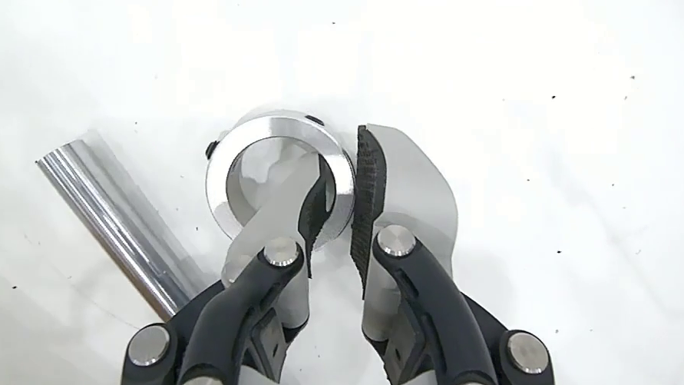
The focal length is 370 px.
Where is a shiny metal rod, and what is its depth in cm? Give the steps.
Pixel: (74, 170)
Opposite edges: (99, 242), (137, 212)
Size in pixels = sqrt((137 - 99)^2 + (242 - 212)^2) = 48 px
Physical size ≈ 1.6 cm
Depth = focal length * physical size / size in pixels = 370 * 1.6 / 48 = 12.3 cm
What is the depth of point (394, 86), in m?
0.125
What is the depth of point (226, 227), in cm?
12.6
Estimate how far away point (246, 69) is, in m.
0.123
